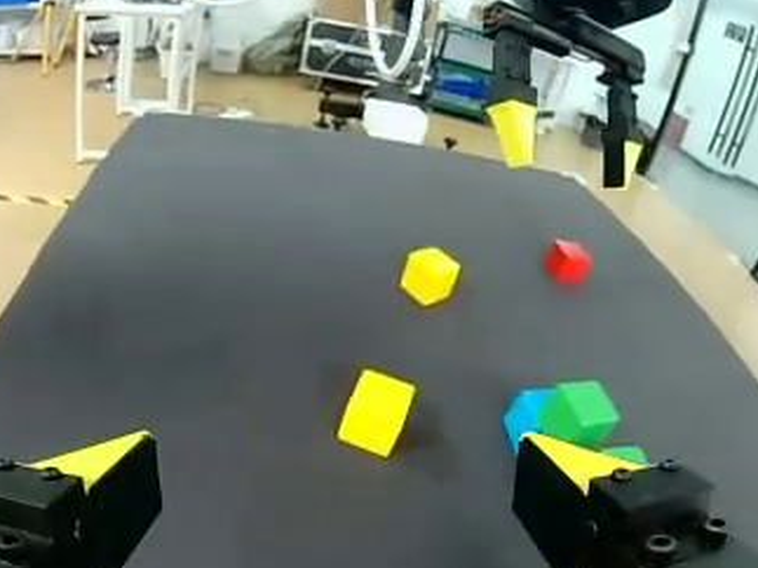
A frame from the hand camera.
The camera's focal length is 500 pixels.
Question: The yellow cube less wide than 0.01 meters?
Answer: no

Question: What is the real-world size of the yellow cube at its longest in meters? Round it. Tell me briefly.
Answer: 0.04 meters, roughly.

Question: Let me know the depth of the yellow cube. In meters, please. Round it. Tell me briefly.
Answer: It's roughly 0.25 meters from the lens.

